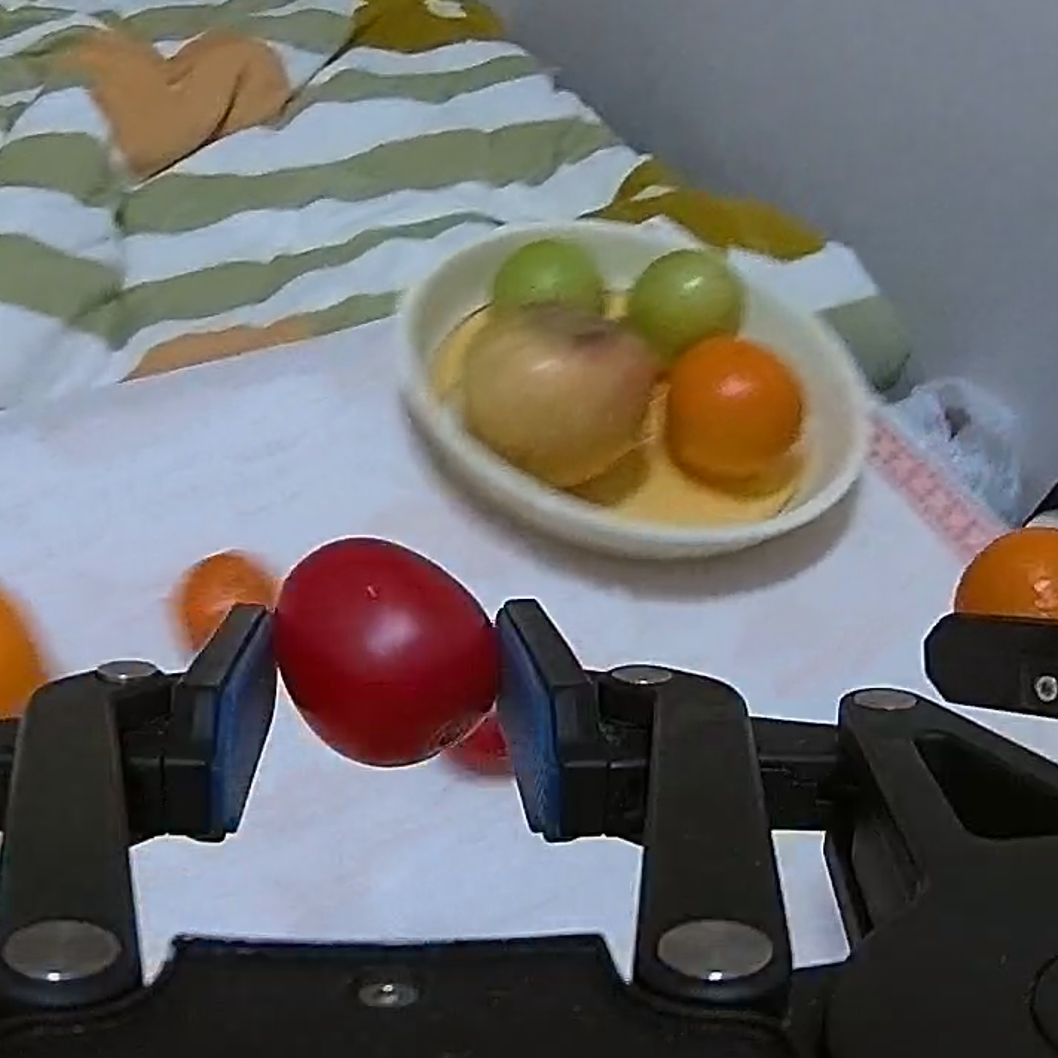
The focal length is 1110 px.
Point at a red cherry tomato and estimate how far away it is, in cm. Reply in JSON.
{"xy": [388, 656], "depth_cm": 13.7}
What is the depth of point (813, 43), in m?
0.967
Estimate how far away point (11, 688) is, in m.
0.295
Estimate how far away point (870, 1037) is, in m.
0.050
